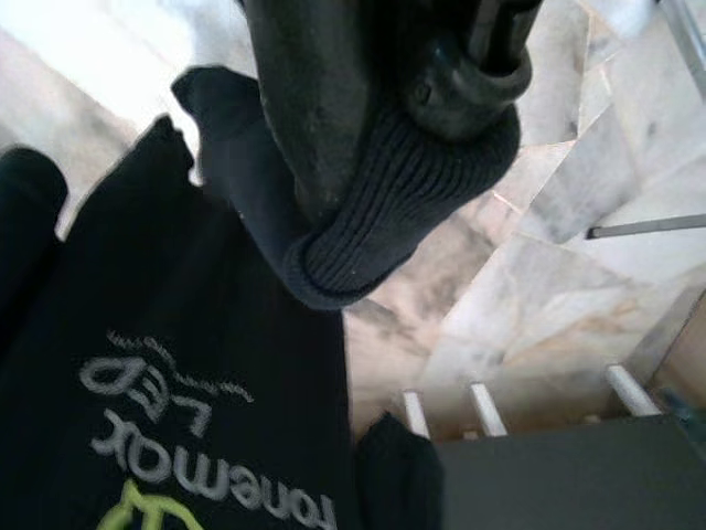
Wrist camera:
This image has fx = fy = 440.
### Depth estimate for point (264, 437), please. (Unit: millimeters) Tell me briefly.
The z-distance from the camera to point (264, 437) is 311 mm.

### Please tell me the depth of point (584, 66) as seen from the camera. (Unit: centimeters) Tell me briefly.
The depth of point (584, 66) is 72.1 cm.

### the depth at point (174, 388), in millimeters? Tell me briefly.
The camera is separated from point (174, 388) by 300 mm.

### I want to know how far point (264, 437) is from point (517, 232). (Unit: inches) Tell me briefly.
Point (264, 437) and point (517, 232) are 28.6 in apart.

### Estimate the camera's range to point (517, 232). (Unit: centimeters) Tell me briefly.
In this image, the depth of point (517, 232) is roughly 88.6 cm.

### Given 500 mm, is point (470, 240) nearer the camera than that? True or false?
False.

